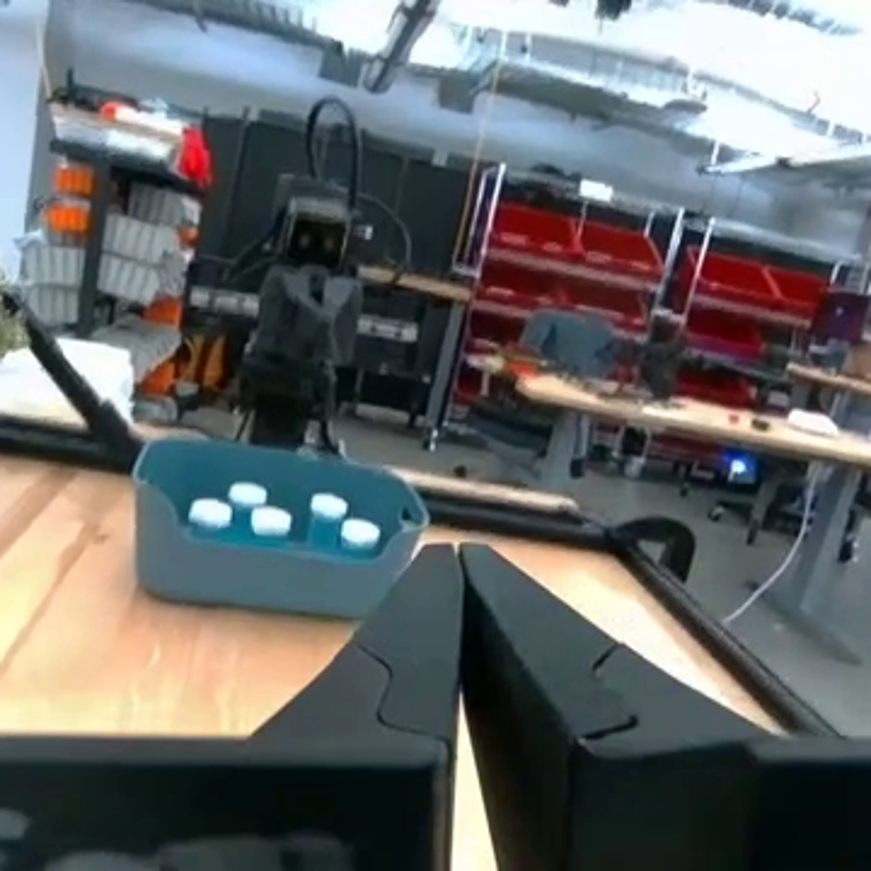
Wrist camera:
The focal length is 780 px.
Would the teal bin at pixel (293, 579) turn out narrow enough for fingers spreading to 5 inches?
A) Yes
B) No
B
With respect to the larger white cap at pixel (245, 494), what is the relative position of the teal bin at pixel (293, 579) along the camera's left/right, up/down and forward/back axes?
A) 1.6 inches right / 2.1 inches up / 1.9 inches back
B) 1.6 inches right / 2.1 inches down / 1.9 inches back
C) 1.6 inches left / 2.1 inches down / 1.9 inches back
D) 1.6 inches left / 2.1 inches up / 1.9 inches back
B
